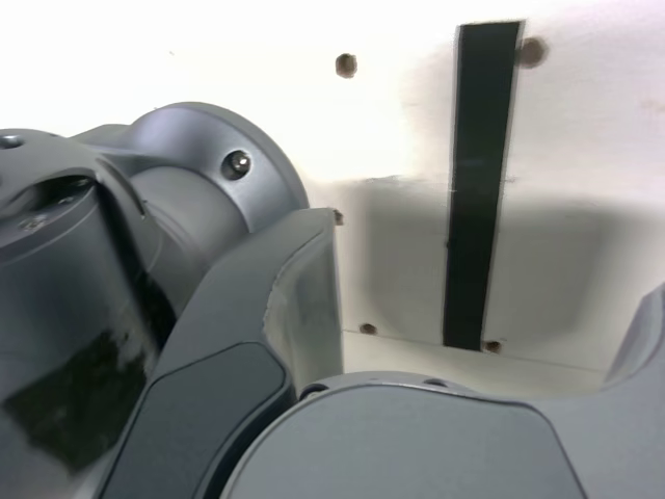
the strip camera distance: 16.1 centimeters.
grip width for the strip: 2.0 centimeters.
